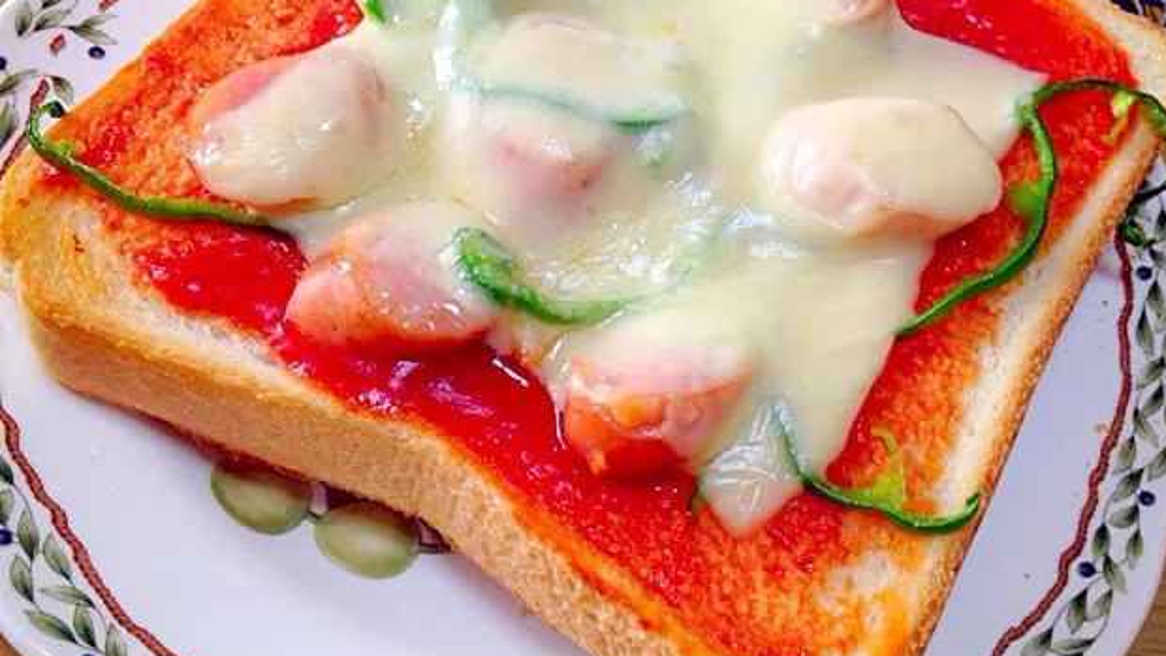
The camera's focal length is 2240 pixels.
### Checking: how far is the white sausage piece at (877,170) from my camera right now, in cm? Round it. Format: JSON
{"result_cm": 24}

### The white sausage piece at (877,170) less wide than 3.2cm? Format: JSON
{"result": true}

